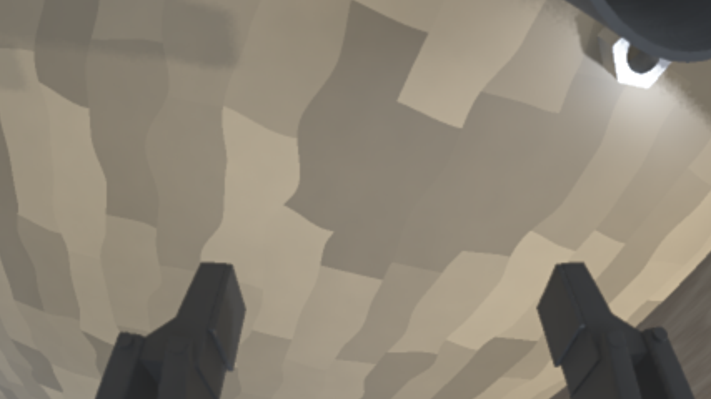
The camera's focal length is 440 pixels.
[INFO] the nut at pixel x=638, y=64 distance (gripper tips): 6.6 inches.
